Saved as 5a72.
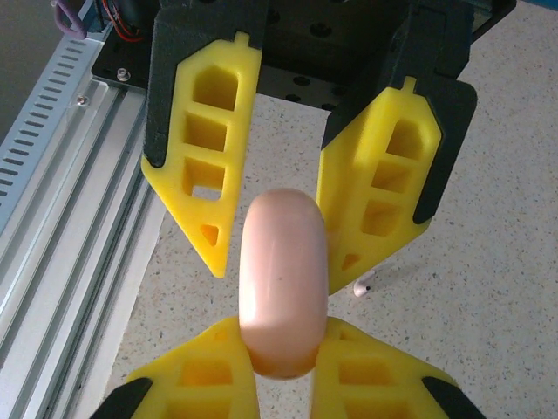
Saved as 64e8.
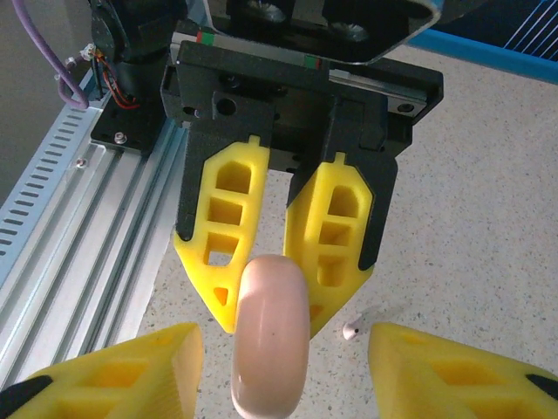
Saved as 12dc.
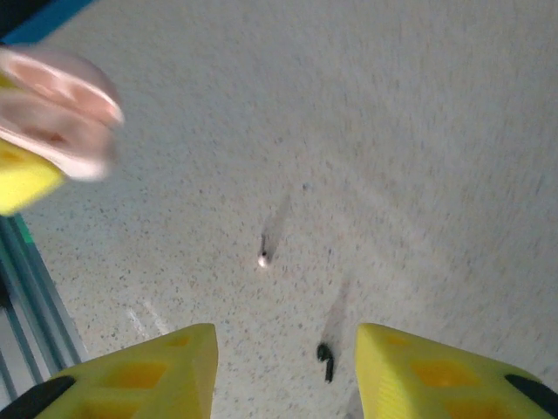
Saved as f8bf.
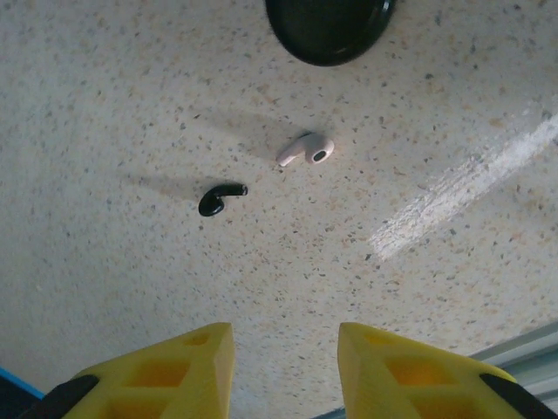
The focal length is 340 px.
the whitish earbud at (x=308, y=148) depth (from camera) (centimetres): 16.3
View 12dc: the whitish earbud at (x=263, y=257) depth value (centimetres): 33.7
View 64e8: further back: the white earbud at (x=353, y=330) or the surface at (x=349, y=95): white earbud at (x=353, y=330)
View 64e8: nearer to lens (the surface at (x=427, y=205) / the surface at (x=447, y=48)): surface at (x=427, y=205)
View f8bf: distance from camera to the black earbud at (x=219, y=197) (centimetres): 20.7
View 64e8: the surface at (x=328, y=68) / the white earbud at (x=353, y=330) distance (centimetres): 29.2
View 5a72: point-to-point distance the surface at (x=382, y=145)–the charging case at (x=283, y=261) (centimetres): 4.4
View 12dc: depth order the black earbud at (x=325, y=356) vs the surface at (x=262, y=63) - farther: surface at (x=262, y=63)
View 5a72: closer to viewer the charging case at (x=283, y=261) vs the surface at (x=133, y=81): charging case at (x=283, y=261)
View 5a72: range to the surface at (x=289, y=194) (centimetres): 8.2
